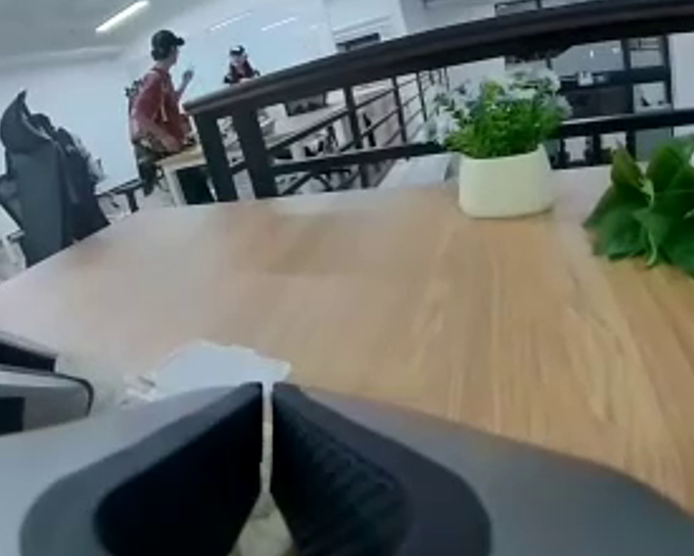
Estimate the distance between the camera and the spot at 526,398. Reply in plain English.
Answer:
The range from the camera to the spot at 526,398 is 25.1 cm.
How far does the spot at 107,334 lie from the point of view of this shot? Reply in plain English.
Answer:
The spot at 107,334 has a depth from the camera of 40.0 cm.
From the viewpoint of this shot, is the spot at 495,213 under 40 cm away?
Answer:
nope
Is it the spot at 64,198 or the spot at 135,284 that's farther from the camera? Reply in plain English.
Answer:
Of the pair the spot at 64,198 and the spot at 135,284, the one farther out is the spot at 64,198.
Along the viewing direction, how far away is the spot at 215,26? Reply in plain English.
Answer:
The photo places the spot at 215,26 at a depth of 435.5 cm.
